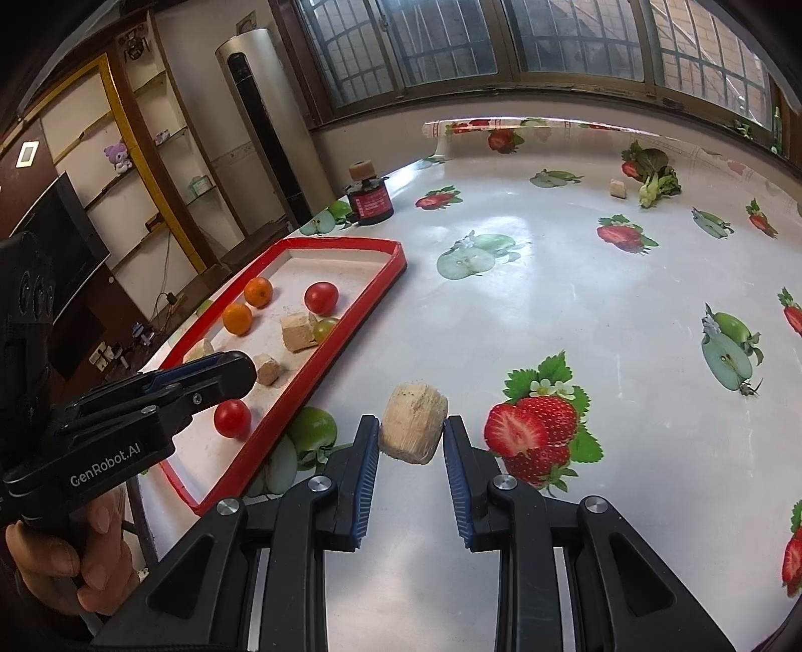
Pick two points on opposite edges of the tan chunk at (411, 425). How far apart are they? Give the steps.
Actual size ≈ 3.2 cm
Opposite edges: (402, 460), (424, 384)
Size in the image = √((424 - 402)² + (460 - 384)²) = 79 px
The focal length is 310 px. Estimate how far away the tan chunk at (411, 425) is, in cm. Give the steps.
Distance = focal length · actual size / size in the image = 310 · 3.2 / 79 = 12.6 cm
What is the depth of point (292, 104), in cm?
137.9
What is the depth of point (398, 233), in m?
0.38
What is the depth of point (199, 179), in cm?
142.1
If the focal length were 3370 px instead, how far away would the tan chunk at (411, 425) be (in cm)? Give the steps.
Distance = focal length · actual size / size in the image = 3370 · 3.2 / 79 = 136.5 cm
